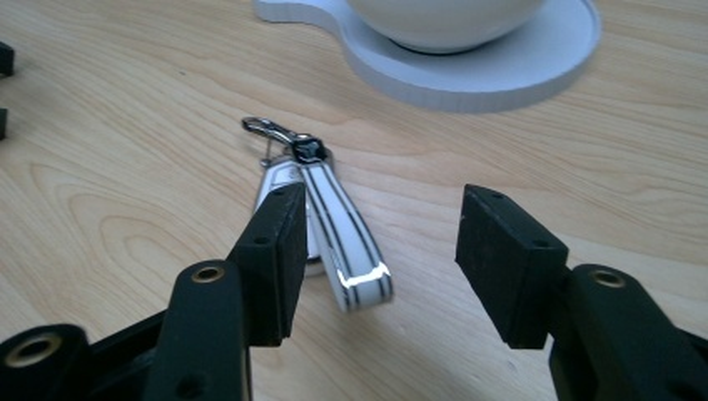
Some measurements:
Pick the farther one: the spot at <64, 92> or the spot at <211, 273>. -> spot at <64, 92>
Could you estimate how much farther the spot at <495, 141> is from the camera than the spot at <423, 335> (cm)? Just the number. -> 5
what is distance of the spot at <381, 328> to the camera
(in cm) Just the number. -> 15
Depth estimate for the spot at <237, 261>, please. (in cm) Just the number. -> 7
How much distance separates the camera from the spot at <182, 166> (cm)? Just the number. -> 21
